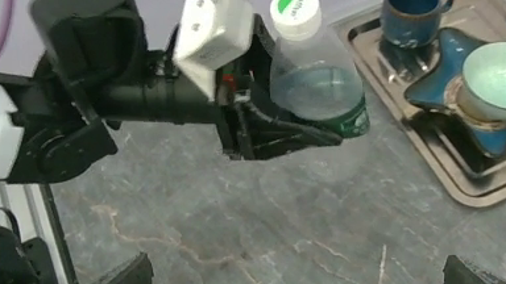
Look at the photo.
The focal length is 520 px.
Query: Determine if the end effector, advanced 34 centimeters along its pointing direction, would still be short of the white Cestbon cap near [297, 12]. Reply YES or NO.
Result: NO.
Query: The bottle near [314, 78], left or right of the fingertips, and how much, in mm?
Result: 10 right
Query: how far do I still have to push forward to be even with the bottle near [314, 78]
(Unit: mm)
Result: 222
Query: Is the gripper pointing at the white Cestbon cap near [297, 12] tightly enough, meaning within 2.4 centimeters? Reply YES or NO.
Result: NO.
